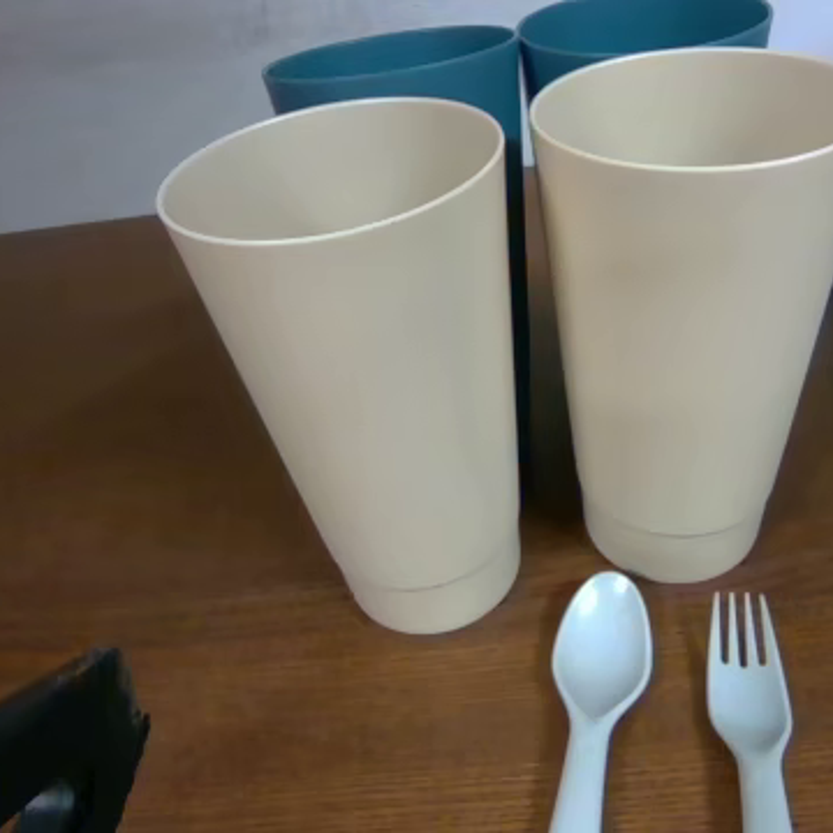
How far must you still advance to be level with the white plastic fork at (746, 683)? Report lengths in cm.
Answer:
11.1 centimetres
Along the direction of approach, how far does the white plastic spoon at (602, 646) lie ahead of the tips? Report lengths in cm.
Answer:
12.6 centimetres
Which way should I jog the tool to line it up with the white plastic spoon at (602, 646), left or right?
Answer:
right
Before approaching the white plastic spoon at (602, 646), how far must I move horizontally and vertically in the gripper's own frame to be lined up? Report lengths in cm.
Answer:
right 3.4 centimetres and down 11.1 centimetres
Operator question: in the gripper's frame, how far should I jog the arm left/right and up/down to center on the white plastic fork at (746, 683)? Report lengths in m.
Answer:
right 0.079 metres and down 0.113 metres
